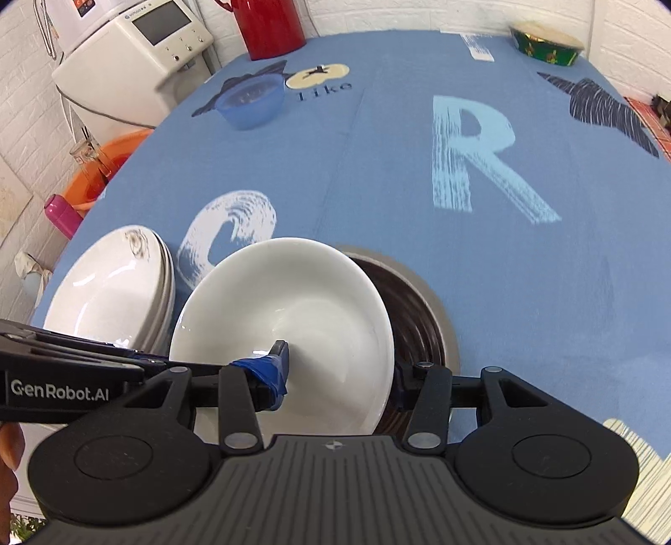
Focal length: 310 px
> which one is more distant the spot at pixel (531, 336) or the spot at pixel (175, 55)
The spot at pixel (175, 55).
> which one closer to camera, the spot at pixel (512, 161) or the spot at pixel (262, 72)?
The spot at pixel (512, 161).
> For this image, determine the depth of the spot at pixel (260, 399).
0.097 meters.
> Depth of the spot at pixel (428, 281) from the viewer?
0.213 meters.
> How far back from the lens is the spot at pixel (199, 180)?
0.342 meters.
